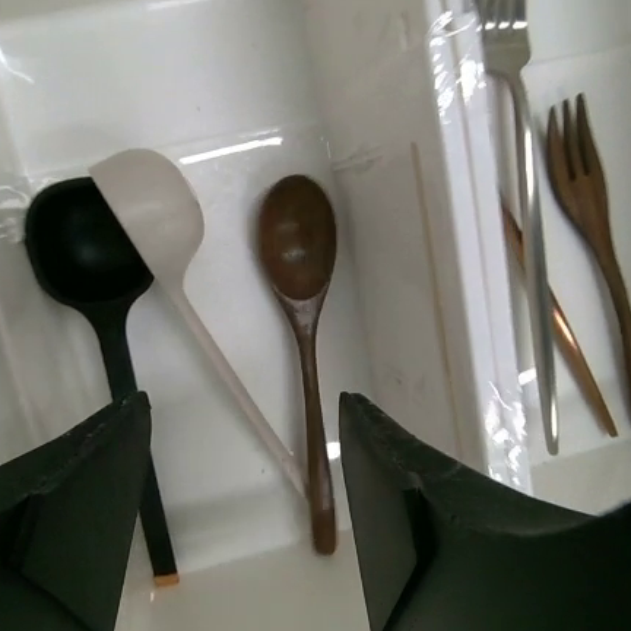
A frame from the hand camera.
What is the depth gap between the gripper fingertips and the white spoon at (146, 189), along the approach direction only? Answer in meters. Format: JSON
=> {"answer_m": 0.077}
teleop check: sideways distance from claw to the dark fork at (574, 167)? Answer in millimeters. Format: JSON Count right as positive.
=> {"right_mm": 142}
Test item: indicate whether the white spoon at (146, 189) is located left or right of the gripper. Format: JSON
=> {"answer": "left"}
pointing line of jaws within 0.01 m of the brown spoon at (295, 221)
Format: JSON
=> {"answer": false}
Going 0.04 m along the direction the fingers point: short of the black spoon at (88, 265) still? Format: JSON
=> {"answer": true}
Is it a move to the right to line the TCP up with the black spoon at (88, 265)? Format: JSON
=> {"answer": false}
